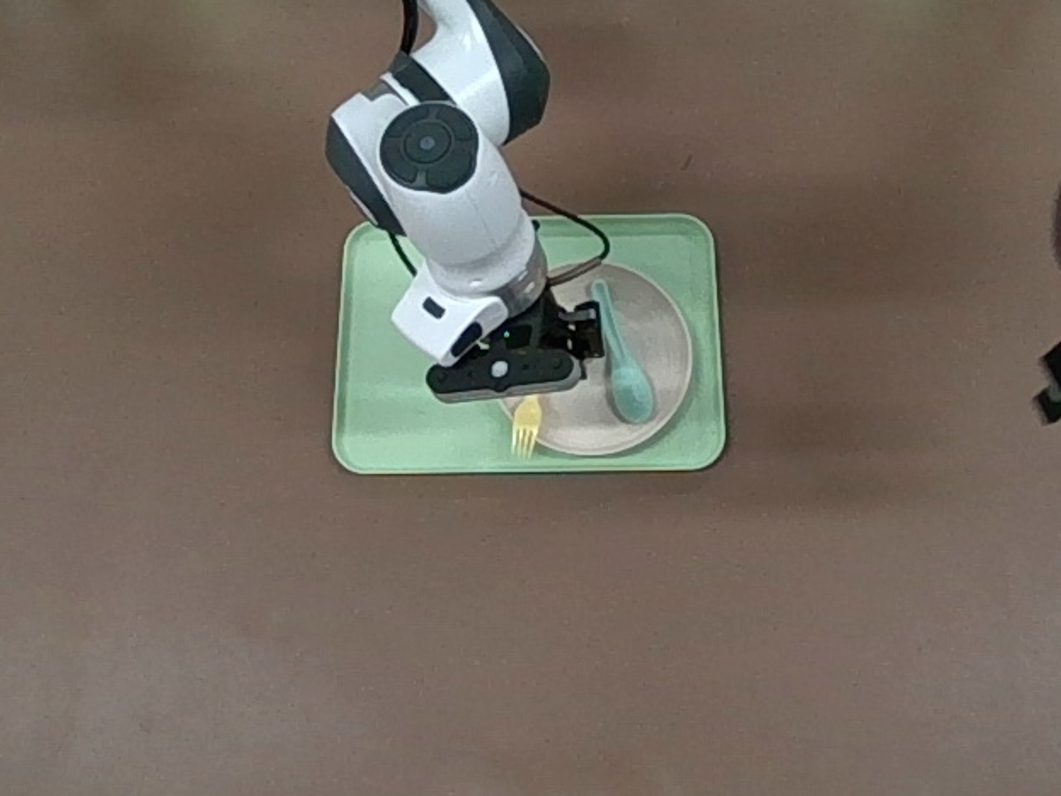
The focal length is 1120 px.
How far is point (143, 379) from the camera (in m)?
1.128
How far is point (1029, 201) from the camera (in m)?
1.180
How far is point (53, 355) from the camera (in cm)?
114.5
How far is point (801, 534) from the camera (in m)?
1.063
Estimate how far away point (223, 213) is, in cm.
119.6
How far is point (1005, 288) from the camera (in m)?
1.147
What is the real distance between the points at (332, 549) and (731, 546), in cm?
37.8
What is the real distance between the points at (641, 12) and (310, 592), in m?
0.713
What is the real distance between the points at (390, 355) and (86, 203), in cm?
38.2
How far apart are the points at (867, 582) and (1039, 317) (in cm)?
32.8
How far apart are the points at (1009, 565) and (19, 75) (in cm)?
115.8
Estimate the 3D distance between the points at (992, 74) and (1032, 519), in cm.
49.1
